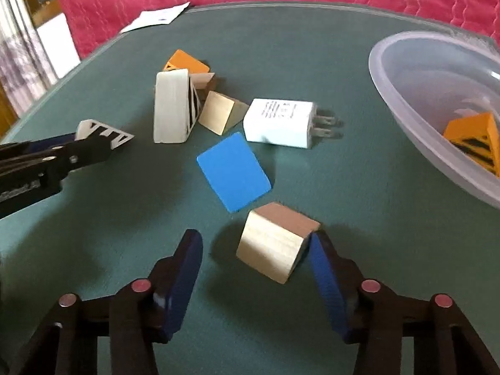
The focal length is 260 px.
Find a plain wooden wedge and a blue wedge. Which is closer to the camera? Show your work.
Plain wooden wedge: pixel (275, 247), depth ≈ 11.5 cm
Blue wedge: pixel (233, 171), depth ≈ 14.5 cm
Depths: 11.5 < 14.5
Closer to the camera: plain wooden wedge
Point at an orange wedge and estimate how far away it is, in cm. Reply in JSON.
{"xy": [477, 144], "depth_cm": 12.5}
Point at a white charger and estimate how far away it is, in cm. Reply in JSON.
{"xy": [281, 123], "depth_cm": 15.9}
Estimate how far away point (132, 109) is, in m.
0.238
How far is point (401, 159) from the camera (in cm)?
15.1
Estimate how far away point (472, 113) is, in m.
0.163
